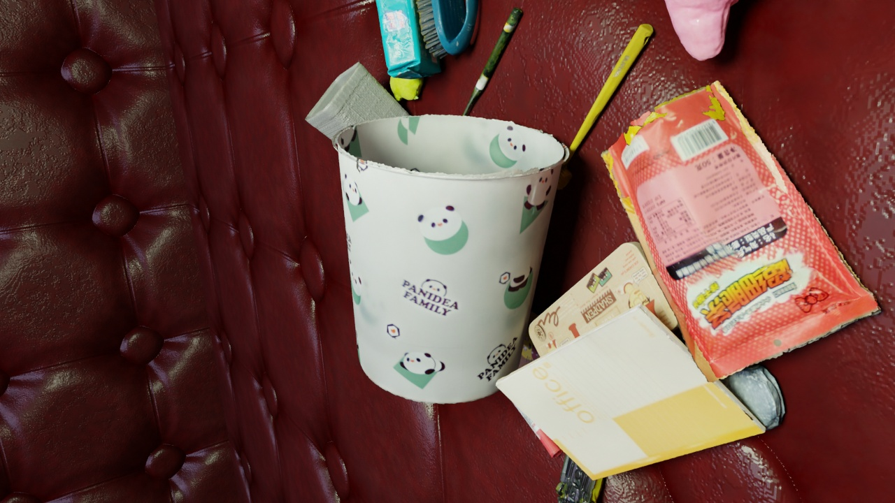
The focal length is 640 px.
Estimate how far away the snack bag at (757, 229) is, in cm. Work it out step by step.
Edges: (676, 97), (796, 349)
True size ≈ 21.5 cm
Apparent size = √((796 − 676)² + (349 − 97)²) = 279 px
Distance = focal length × true size ÷ apparent size = 640 × 21.5 ÷ 279 = 49.3 cm
